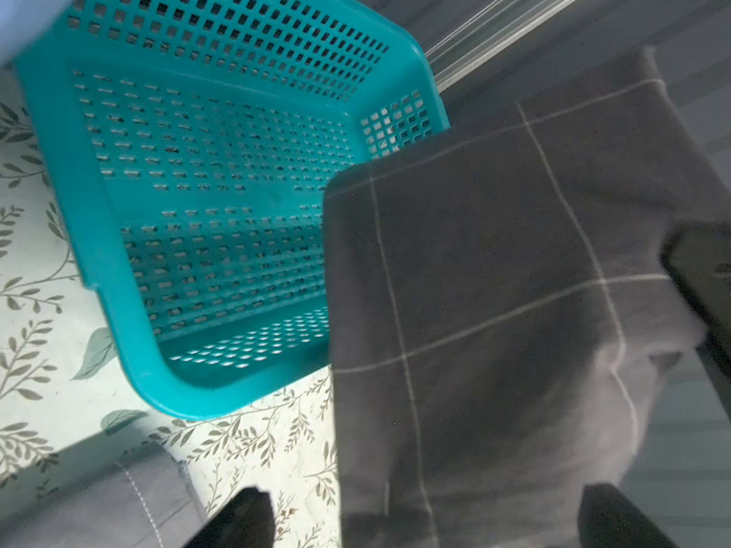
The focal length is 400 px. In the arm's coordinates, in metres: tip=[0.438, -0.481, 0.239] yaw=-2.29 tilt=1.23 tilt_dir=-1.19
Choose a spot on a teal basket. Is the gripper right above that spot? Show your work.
Teal basket: at (216, 80)
Going straight down, the gripper lands at: (125, 515)
Error right in the picture ≈ -0.028 m, ignoring height (the point only appears right of the landing spot because of the viewpoint)
Error up in the picture ≈ 0.299 m
Picture right, in the arm's axes = (cos(yaw), sin(yaw)) = (cos(-2.29), sin(-2.29)) = (-0.659, -0.752)
Picture up, in the arm's axes = (-sin(yaw), cos(yaw)) = (0.752, -0.659)
Move = error right × picture right + error up × picture up = -0.028 × (-0.659, -0.752) + 0.299 × (0.752, -0.659) = (0.243, -0.176) m
New position = tip + move = (0.438, -0.481) + (0.243, -0.176) = (0.681, -0.657) m
Length of the move = √(0.243² + (-0.176)²) = 0.300 m
Lined up (within 0.02 m)? 0.300 ≥ 0.02, so no
